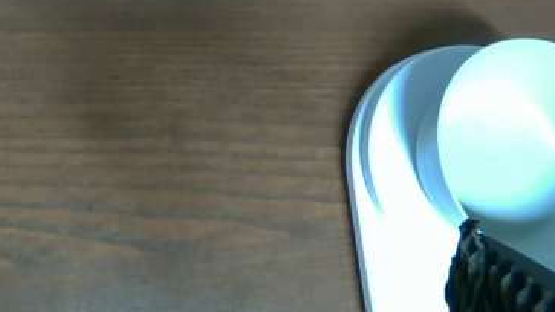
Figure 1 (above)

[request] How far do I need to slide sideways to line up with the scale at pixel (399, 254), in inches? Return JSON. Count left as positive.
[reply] {"left_in": -4.0}
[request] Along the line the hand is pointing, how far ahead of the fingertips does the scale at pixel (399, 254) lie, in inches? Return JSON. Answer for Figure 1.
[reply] {"result_in": 5.5}
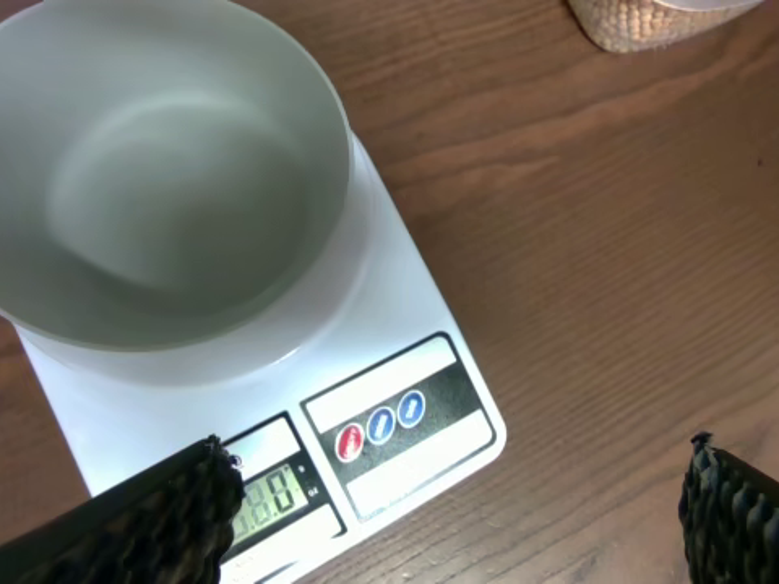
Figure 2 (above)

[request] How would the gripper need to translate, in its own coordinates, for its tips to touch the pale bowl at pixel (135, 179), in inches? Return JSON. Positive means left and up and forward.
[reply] {"left_in": 4.9, "up_in": 0.9, "forward_in": 4.9}
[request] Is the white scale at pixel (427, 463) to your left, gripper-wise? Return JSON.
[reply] {"result": true}
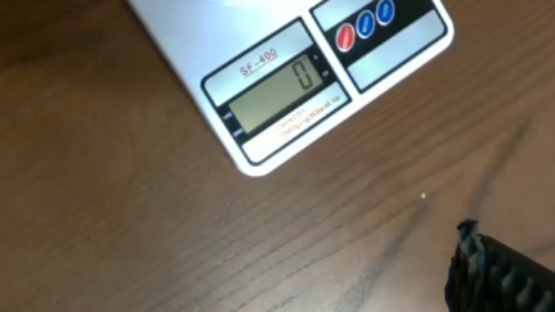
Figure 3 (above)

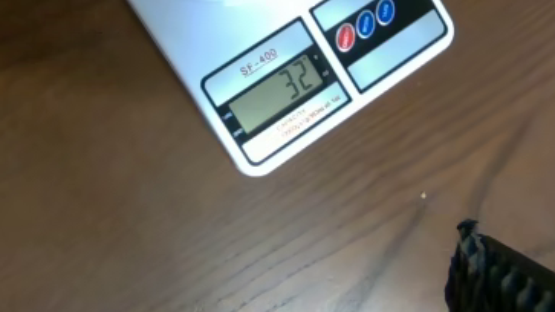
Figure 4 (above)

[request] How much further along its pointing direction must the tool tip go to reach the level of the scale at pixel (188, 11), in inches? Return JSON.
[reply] {"result_in": 7.3}
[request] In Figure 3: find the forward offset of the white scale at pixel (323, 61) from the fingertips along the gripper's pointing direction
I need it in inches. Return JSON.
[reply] {"result_in": 7.2}
